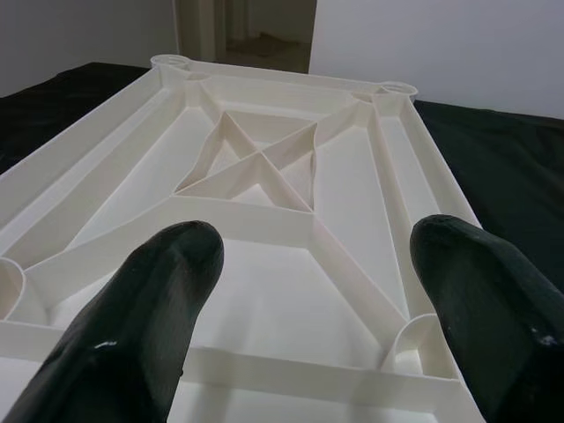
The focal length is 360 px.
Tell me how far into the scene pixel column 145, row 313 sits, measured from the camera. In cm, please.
Looks like 6.1 centimeters.
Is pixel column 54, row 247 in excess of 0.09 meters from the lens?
yep
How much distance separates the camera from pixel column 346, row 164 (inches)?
12.4 inches from the camera.
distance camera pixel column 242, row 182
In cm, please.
Its depth is about 26.0 centimeters.
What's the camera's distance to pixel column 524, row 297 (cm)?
Roughly 6.1 centimeters from the viewpoint.
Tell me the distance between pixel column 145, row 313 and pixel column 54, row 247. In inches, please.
It's about 6.7 inches.
